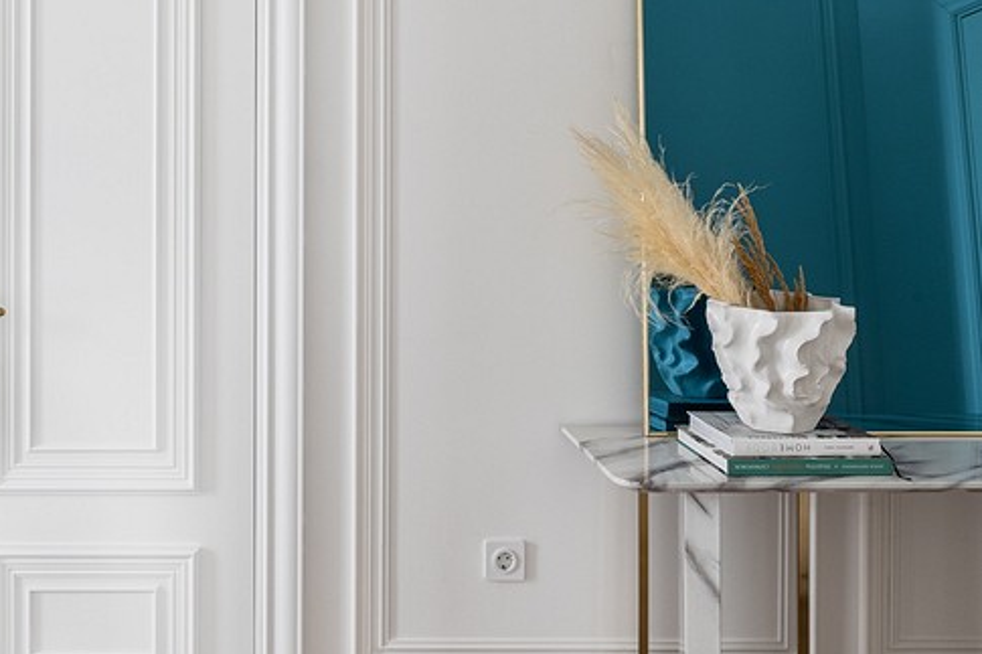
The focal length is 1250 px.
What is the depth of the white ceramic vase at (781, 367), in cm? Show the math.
Edge pixels: (708, 327), (857, 327)
Actual size ≈ 26.5 cm
Size in pixels = 857 − 708 = 149 px
Depth = focal length × actual size ÷ size in pixels = 1250 × 26.5 ÷ 149 = 222.3 cm
